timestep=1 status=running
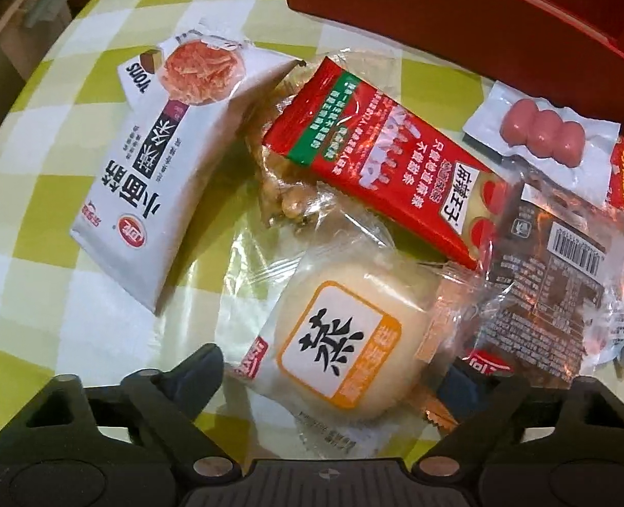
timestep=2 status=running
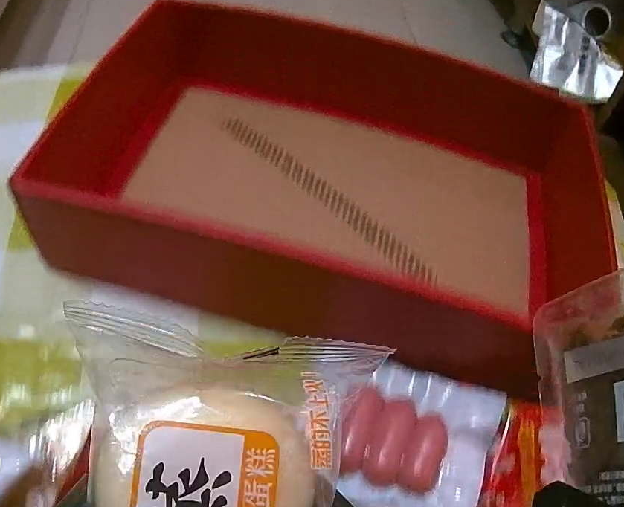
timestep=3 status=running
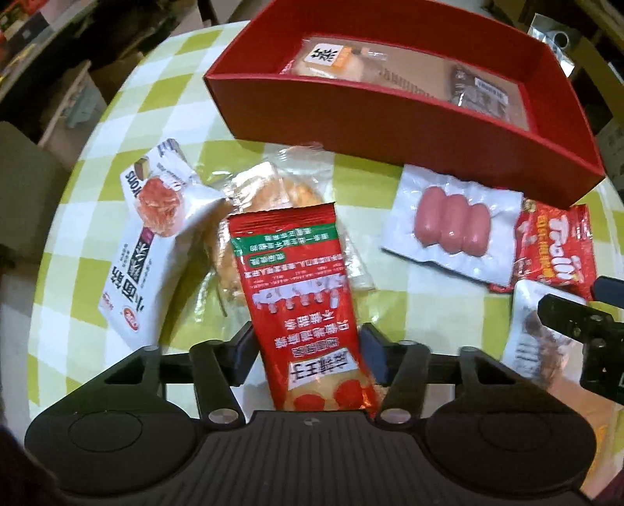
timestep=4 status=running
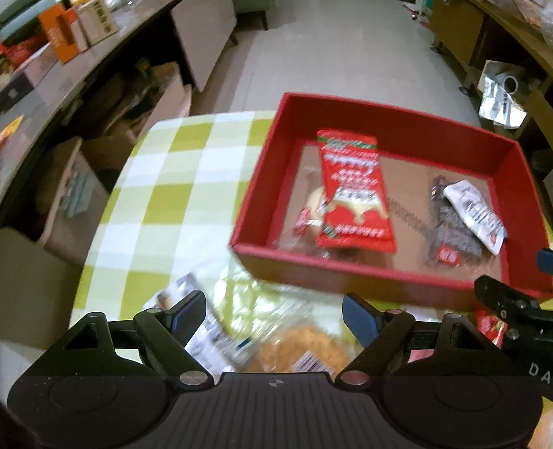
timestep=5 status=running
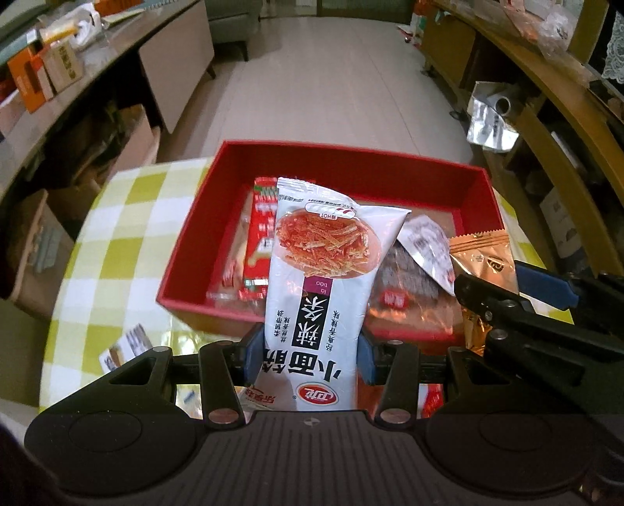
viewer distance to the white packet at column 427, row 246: 26.1cm
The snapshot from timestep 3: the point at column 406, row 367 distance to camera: 8.5cm
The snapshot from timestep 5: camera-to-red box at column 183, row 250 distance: 22.1cm
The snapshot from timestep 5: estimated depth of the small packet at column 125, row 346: 22.4cm
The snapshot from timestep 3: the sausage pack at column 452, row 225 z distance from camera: 17.0cm
